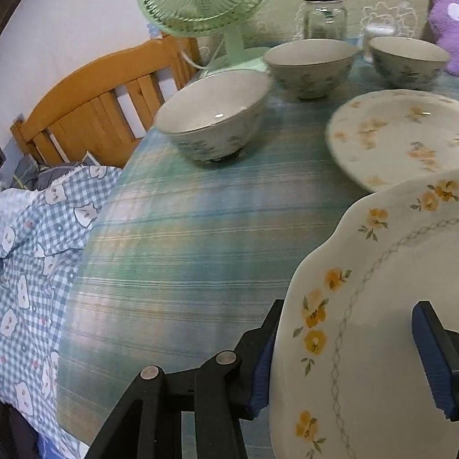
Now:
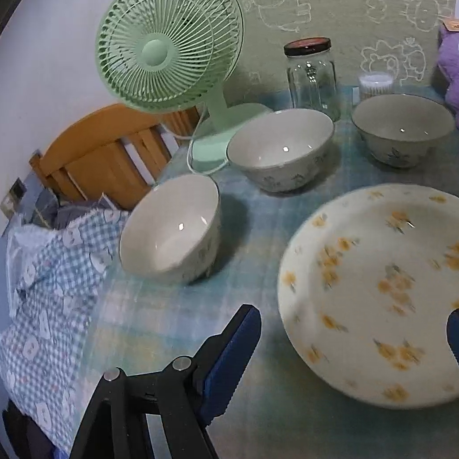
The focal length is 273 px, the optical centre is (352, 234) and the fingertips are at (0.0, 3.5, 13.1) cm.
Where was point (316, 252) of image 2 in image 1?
[355, 124]
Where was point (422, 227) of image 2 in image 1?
[436, 119]
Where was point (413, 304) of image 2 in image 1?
[438, 166]
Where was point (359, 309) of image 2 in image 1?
[396, 166]
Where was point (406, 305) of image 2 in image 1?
[433, 167]
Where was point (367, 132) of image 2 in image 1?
[385, 52]
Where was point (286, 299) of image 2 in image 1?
[339, 147]
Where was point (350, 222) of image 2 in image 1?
[378, 109]
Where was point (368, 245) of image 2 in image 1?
[393, 128]
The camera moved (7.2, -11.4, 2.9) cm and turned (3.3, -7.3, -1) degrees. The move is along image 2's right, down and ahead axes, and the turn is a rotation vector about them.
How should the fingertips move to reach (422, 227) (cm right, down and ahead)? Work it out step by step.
Same point in image 1: (436, 119)
Lens distortion: too large to triangulate
Depth by eye ≈ 26.5 cm
Right of the camera ≈ 7.0 cm
Down from the camera ≈ -0.7 cm
Offset = (right, down, depth) − fingertips = (7.0, -0.7, 26.5) − (0.0, 3.5, 13.1) = (7.0, -4.2, 13.4) cm
Between the fingers? no
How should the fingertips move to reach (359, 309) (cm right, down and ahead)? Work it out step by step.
Same point in image 1: (396, 166)
Lens distortion: small
Corrected for the turn = (396, 166) rotated by (-3.3, 7.3, 1) degrees = (433, 182)
Parallax in y = 182 − 309 = -127 px
Pixels from centre = 182 − 234 = -52 px
Depth = (focal length × move down − pixels from centre × move ahead) ÷ parallax = (273 × (-11.4) − (-52) × 2.9) ÷ (-127) = (-3112.2 − (-150.8)) ÷ (-127) = -2961.4 ÷ (-127) = 23.3 cm
Right of the camera = (x − centre x) × depth ÷ focal length = (359 − 352) × 23.3 ÷ 273 = 0.6 cm
Down from the camera = (y − centre y) × depth ÷ focal length = (309 − 234) × 23.3 ÷ 273 = 6.4 cm
Offset = (right, down, depth) − fingertips = (0.6, 6.4, 23.3) − (0.0, 3.5, 13.1) = (0.6, 2.9, 10.2) cm
Between the fingers? no
